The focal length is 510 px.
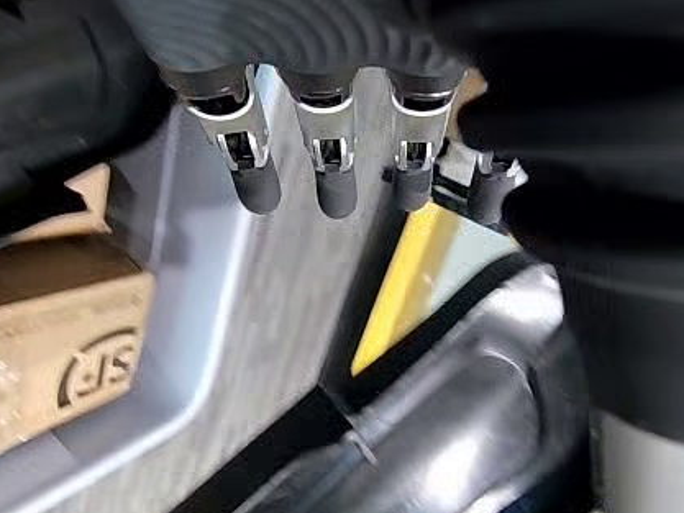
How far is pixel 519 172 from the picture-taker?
153 millimetres

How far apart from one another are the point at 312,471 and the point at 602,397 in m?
0.146

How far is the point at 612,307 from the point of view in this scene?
0.195ft

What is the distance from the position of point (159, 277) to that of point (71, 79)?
22.9 cm

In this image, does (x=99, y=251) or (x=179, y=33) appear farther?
(x=99, y=251)

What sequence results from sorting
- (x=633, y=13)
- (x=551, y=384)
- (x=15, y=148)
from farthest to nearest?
(x=15, y=148) > (x=551, y=384) > (x=633, y=13)

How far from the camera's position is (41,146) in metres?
0.409

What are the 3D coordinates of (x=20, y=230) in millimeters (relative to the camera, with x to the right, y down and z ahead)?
(-239, -18, 399)

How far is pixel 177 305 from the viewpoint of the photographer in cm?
56.9

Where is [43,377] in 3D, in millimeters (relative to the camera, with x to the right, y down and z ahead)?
(-273, 112, 474)

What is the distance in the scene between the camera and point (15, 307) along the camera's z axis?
1.404ft

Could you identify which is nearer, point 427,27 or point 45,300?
point 427,27

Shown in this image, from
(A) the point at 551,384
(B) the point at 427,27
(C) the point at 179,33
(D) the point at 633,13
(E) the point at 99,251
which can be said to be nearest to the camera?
(D) the point at 633,13

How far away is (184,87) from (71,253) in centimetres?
44.5

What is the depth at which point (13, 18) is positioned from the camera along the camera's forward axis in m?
0.351

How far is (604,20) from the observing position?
0.049 meters

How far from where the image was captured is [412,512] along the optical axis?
0.206 meters

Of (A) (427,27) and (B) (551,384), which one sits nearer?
(A) (427,27)

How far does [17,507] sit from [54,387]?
0.108 meters

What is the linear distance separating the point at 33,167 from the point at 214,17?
0.390 metres

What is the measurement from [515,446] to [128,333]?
438mm

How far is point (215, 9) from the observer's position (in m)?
0.085

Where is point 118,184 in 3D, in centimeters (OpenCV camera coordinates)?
(-21.7, -6.8, 52.3)
